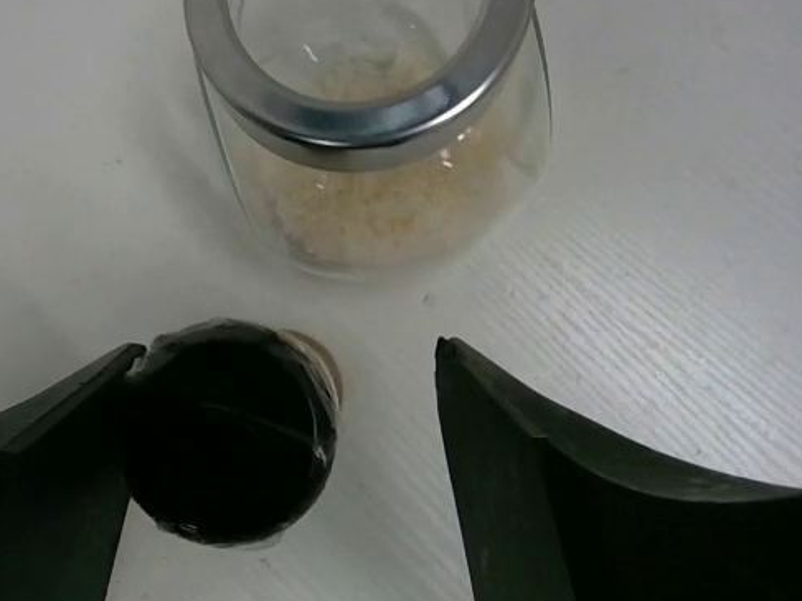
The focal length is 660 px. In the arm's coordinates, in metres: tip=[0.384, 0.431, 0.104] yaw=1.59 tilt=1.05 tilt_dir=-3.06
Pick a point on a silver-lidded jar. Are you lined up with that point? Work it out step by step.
Silver-lidded jar: at (365, 33)
Spot straight below the gripper: (292, 354)
Offset right in the image ~ 0.017 m
Offset up in the image ~ 0.116 m
Image right, in the arm's axes = (cos(yaw), sin(yaw)) = (cos(1.59), sin(1.59)) = (-0.019, 1.000)
Image up, in the arm's axes = (-sin(yaw), cos(yaw)) = (-1.000, -0.019)
Move = offset right * image right + offset up * image up = 0.017 * (-0.019, 1.000) + 0.116 * (-1.000, -0.019) = (-0.116, 0.015) m
Goal = tip + move = (0.384, 0.431) + (-0.116, 0.015) = (0.268, 0.446) m
Length of the move = sqrt((-0.116)**2 + 0.015**2) = 0.117 m
Lined up (within 0.02 m)? 0.117 >= 0.02, so no
